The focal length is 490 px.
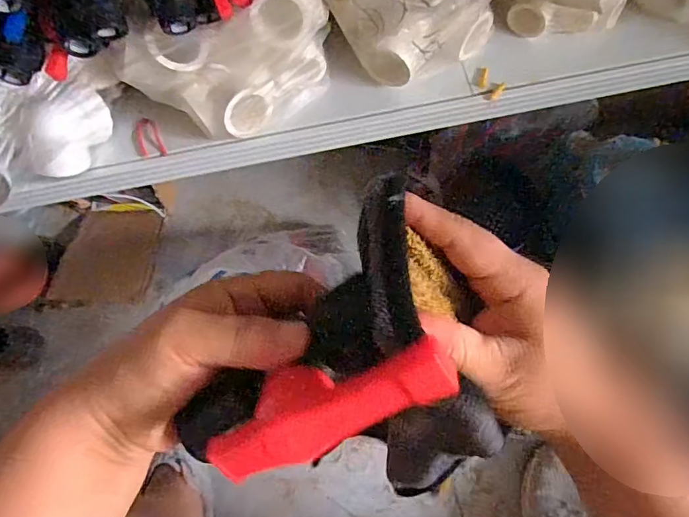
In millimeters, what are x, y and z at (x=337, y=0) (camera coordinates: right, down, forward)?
(-7, -303, 573)

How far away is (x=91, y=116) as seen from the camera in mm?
591

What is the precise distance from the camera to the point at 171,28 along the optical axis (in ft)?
1.667

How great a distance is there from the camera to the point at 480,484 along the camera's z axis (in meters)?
0.722

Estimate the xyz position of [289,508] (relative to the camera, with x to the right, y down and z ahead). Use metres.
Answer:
(-0.077, 0.357, 0.715)

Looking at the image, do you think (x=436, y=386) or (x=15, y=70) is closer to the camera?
(x=436, y=386)

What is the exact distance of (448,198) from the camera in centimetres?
84.7

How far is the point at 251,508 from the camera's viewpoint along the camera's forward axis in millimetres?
705

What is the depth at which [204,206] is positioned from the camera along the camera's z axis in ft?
2.835

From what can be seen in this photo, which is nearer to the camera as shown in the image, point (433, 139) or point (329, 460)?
point (329, 460)

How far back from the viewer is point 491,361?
0.198m

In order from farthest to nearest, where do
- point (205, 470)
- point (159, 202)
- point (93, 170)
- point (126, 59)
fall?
1. point (159, 202)
2. point (205, 470)
3. point (93, 170)
4. point (126, 59)

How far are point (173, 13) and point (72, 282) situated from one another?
1.675 feet

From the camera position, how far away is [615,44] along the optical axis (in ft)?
2.174

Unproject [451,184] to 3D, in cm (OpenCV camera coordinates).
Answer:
(18.7, -12.9, 84.1)

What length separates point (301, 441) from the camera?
0.187 meters

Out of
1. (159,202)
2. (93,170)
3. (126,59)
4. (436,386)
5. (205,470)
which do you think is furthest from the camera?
(159,202)

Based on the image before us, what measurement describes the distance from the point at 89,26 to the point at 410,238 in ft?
1.616

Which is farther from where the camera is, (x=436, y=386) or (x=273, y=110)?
(x=273, y=110)

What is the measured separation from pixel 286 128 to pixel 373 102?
12.1cm

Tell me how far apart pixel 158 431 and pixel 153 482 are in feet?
1.627

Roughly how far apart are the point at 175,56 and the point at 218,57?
0.048m

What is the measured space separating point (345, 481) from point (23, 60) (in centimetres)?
66.7
